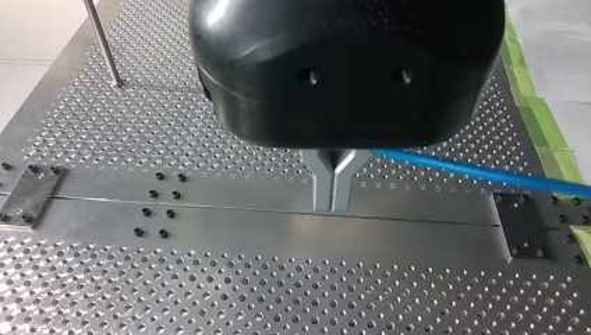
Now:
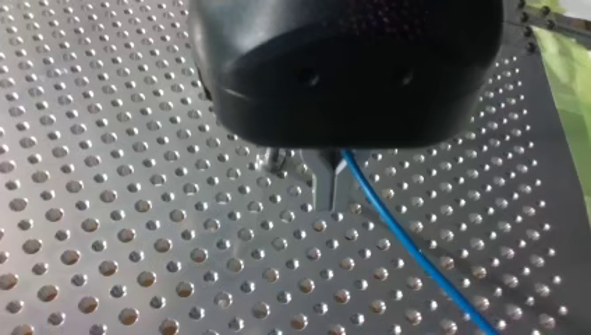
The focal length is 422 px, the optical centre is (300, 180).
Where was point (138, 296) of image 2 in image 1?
out of view
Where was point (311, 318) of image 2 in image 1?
out of view
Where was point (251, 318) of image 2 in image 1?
out of view
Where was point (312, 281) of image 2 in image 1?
out of view
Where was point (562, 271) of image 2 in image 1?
out of view
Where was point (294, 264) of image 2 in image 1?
out of view
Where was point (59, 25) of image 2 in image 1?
out of view
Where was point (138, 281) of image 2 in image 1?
out of view
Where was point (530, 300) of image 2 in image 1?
out of view
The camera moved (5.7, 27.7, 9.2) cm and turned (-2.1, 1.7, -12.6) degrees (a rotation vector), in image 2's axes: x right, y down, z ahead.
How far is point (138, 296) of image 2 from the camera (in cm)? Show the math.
In image 1: out of view, so can't triangulate
Depth by eye ≈ 21.1 cm
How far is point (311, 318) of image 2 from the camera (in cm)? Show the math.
In image 1: out of view, so can't triangulate
Depth by eye ≈ 22.0 cm
